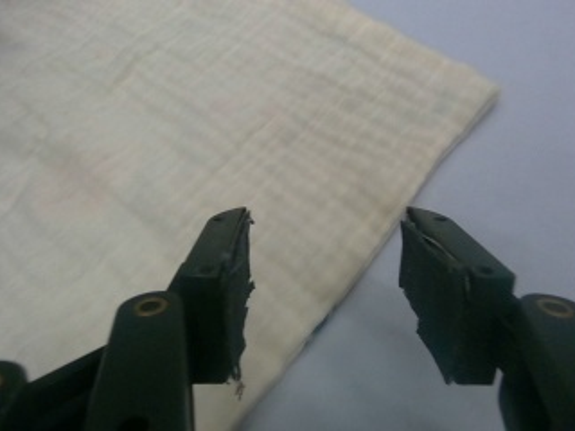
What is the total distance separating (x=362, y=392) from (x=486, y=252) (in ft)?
0.22

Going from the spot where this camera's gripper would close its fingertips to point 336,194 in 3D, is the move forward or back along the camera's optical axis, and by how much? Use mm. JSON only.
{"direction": "forward", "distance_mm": 39}

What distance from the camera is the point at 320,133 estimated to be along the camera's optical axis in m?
0.17

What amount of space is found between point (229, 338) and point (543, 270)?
0.369 feet

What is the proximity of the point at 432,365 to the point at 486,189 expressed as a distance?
6.8cm

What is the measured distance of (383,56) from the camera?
0.591 ft

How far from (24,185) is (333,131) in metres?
0.14

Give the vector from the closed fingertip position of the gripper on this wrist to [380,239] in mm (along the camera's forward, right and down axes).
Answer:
(29, 23, 2)

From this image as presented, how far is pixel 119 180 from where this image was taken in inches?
6.58

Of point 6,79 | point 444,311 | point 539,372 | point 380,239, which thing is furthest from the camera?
point 6,79

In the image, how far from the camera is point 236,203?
15.5 centimetres

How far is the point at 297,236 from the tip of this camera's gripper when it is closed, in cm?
3.4

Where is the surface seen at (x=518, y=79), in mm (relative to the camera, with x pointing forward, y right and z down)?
(165, 99, -58)

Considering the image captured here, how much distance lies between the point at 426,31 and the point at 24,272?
204mm

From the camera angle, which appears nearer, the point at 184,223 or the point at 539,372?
the point at 539,372

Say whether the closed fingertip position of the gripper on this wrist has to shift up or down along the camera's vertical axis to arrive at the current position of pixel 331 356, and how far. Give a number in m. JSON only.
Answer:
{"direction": "down", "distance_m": 0.039}

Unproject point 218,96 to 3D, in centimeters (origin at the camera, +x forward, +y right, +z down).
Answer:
(18.2, -3.2, -5.6)

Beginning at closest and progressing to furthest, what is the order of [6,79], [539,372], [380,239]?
[539,372]
[380,239]
[6,79]

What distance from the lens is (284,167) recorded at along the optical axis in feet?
0.52

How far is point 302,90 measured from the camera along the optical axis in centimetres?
17.7

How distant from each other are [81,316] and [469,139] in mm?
163

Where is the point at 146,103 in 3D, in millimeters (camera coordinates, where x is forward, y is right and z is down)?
(185, -67, -53)

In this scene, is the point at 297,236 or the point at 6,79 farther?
the point at 6,79

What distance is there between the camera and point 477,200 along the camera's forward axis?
0.14 m

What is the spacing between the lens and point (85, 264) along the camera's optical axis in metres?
0.15

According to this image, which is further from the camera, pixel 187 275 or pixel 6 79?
pixel 6 79

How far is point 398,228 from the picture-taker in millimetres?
142
